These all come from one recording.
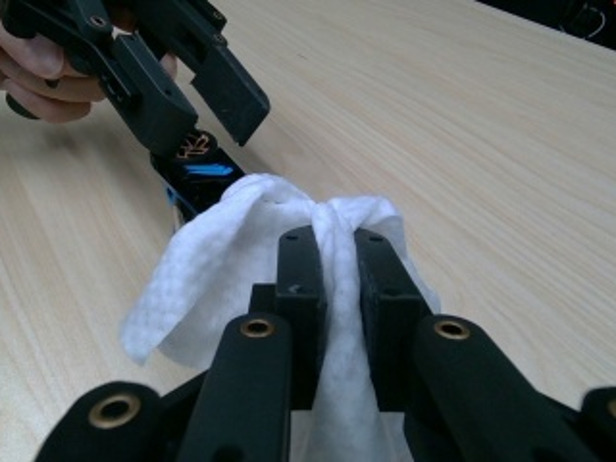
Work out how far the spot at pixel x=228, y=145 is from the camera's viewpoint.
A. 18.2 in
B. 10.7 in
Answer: B
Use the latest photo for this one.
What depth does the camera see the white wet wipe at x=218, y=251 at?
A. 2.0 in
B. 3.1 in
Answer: B
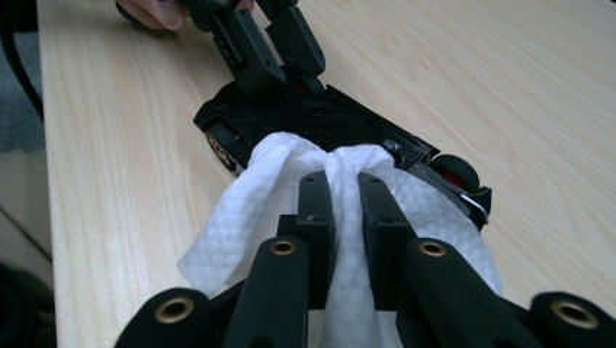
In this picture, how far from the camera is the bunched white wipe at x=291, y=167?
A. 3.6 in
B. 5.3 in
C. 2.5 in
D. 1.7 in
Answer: A
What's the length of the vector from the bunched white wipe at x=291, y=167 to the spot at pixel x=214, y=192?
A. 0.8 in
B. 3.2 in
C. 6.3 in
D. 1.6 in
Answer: B
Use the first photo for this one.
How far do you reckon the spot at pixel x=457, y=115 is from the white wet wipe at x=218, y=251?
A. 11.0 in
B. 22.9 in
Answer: A
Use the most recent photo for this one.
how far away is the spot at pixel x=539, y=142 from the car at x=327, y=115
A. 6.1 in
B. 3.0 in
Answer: A
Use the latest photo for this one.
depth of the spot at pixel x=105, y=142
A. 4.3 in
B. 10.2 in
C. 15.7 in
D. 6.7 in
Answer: D
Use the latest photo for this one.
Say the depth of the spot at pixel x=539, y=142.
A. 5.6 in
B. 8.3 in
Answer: B
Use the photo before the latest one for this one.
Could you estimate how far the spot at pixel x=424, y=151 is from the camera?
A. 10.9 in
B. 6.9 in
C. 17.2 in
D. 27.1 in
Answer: A
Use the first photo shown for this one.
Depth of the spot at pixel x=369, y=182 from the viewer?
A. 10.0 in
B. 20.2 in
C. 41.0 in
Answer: A
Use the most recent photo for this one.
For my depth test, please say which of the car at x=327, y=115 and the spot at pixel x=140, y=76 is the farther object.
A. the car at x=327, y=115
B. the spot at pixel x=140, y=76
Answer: B
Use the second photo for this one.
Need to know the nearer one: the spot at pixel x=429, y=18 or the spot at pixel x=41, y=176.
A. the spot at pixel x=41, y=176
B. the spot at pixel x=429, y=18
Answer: A
